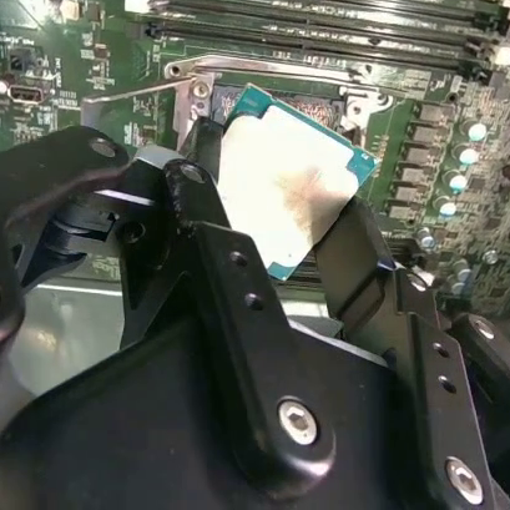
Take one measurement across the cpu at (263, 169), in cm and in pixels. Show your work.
True span: about 4.3 cm
Edge pixels: (222, 136), (332, 224)
Span in pixels = sqrt((332 - 222)^2 + (224 - 136)^2) = 141 px
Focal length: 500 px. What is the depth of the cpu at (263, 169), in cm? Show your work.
Distance from the camera = focal length * true span / span in pixels = 500 * 4.3 / 141 = 15.2 cm
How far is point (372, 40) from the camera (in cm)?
21.3
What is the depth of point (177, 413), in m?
0.064
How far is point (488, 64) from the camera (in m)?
0.210
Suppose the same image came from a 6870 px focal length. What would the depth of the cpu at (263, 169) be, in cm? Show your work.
Distance from the camera = focal length * true span / span in pixels = 6870 * 4.3 / 141 = 209.5 cm
